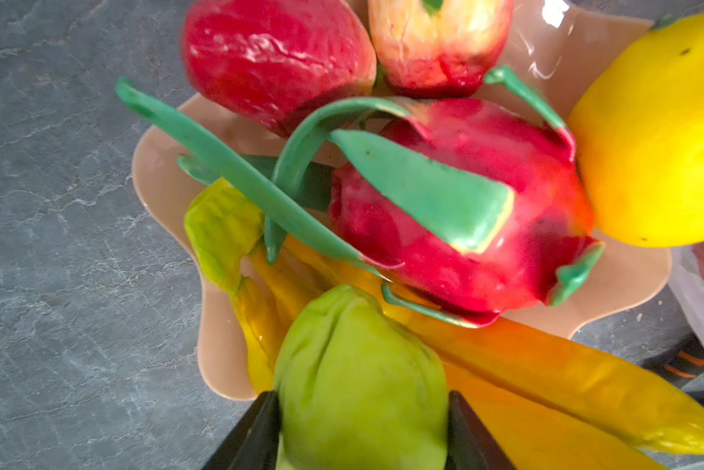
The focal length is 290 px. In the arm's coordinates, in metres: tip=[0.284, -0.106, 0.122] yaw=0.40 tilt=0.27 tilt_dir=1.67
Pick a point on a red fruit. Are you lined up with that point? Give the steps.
Red fruit: at (272, 62)
Spot straight below the gripper: (357, 412)
Error right in the image ≈ -0.026 m
Error up in the image ≈ 0.105 m
Image right, in the arm's axes = (cos(yaw), sin(yaw)) = (cos(0.40), sin(0.40)) = (0.921, 0.389)
Image up, in the arm's axes = (-sin(yaw), cos(yaw)) = (-0.389, 0.921)
Move = error right × image right + error up × image up = -0.026 × (0.921, 0.389) + 0.105 × (-0.389, 0.921) = (-0.065, 0.087) m
New position = tip + move = (0.284, -0.106) + (-0.065, 0.087) = (0.219, -0.019) m
Length of the move = √((-0.065)² + 0.087²) = 0.109 m
Lined up (within 0.02 m)? 0.109 ≥ 0.02, so no
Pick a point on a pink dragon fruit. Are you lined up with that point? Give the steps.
Pink dragon fruit: at (475, 230)
Spot straight below the gripper: (357, 412)
Error right in the image ≈ 0.039 m
Error up in the image ≈ 0.055 m
Image right, in the arm's axes = (cos(yaw), sin(yaw)) = (cos(0.40), sin(0.40)) = (0.921, 0.389)
Image up, in the arm's axes = (-sin(yaw), cos(yaw)) = (-0.389, 0.921)
Move = error right × image right + error up × image up = 0.039 × (0.921, 0.389) + 0.055 × (-0.389, 0.921) = (0.015, 0.066) m
New position = tip + move = (0.284, -0.106) + (0.015, 0.066) = (0.299, -0.040) m
Length of the move = √(0.015² + 0.066²) = 0.068 m
Lined up (within 0.02 m)? 0.068 ≥ 0.02, so no
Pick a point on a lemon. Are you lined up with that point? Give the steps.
Lemon: at (670, 132)
Spot straight below the gripper: (357, 412)
Error right in the image ≈ 0.107 m
Error up in the image ≈ 0.085 m
Image right, in the arm's axes = (cos(yaw), sin(yaw)) = (cos(0.40), sin(0.40)) = (0.921, 0.389)
Image up, in the arm's axes = (-sin(yaw), cos(yaw)) = (-0.389, 0.921)
Move = error right × image right + error up × image up = 0.107 × (0.921, 0.389) + 0.085 × (-0.389, 0.921) = (0.065, 0.120) m
New position = tip + move = (0.284, -0.106) + (0.065, 0.120) = (0.349, 0.014) m
Length of the move = √(0.065² + 0.120²) = 0.136 m
Lined up (within 0.02 m)? 0.136 ≥ 0.02, so no
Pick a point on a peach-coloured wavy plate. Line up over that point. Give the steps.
Peach-coloured wavy plate: at (167, 185)
Spot straight below the gripper: (357, 412)
Error right in the image ≈ -0.076 m
Error up in the image ≈ 0.068 m
Image right, in the arm's axes = (cos(yaw), sin(yaw)) = (cos(0.40), sin(0.40)) = (0.921, 0.389)
Image up, in the arm's axes = (-sin(yaw), cos(yaw)) = (-0.389, 0.921)
Move = error right × image right + error up × image up = -0.076 × (0.921, 0.389) + 0.068 × (-0.389, 0.921) = (-0.096, 0.033) m
New position = tip + move = (0.284, -0.106) + (-0.096, 0.033) = (0.188, -0.073) m
Length of the move = √((-0.096)² + 0.033²) = 0.102 m
Lined up to begin with (within 0.02 m)? 0.102 ≥ 0.02, so no
